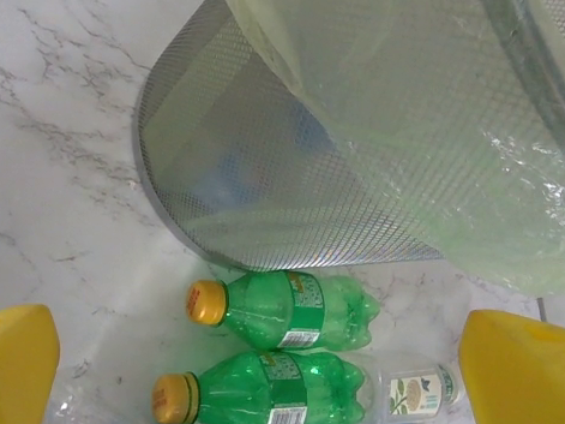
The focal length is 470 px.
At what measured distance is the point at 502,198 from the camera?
15.5cm

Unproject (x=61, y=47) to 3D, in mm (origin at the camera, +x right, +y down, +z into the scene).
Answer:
(-162, -121, 329)

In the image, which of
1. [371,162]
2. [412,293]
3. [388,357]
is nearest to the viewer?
[371,162]

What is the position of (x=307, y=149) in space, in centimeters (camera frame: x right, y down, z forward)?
(1.1, -2.8, 21.4)

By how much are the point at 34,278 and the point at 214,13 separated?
0.20 m

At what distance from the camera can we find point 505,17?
124mm

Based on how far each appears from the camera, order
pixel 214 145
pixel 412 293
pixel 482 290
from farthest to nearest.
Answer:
pixel 482 290 > pixel 412 293 > pixel 214 145

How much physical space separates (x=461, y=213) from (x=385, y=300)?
336 mm

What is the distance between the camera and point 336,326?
37.0 centimetres

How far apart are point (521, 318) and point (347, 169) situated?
0.403 ft

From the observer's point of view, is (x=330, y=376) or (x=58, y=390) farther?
(x=330, y=376)

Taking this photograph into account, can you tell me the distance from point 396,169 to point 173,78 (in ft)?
0.56

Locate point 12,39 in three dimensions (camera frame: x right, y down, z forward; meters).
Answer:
(-0.188, -0.120, 0.307)

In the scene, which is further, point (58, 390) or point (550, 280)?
point (58, 390)

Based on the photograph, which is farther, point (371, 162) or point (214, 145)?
point (214, 145)

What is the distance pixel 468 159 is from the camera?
6.02 inches

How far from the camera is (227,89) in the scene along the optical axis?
0.24 metres

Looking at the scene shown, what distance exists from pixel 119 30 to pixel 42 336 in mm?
331

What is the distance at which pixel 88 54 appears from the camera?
1.117 feet

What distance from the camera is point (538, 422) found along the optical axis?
7.4 centimetres

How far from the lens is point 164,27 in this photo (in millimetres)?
389

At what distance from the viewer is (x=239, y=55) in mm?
223

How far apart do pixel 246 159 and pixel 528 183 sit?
141mm
